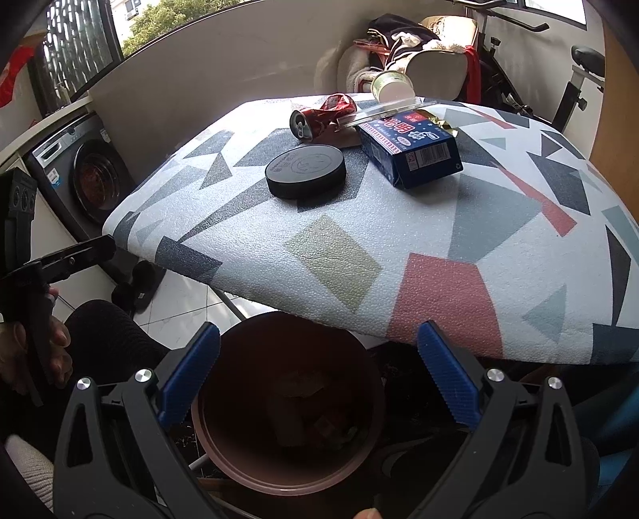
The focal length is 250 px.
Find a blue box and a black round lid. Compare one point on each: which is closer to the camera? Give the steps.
Blue box: pixel (409, 148), depth ~ 20.8 cm
Black round lid: pixel (304, 172), depth ~ 25.1 cm
Compare the depths: 20.8 < 25.1
Closer: blue box
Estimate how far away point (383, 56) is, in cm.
80.8
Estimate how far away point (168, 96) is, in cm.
89.4
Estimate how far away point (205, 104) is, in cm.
101.1
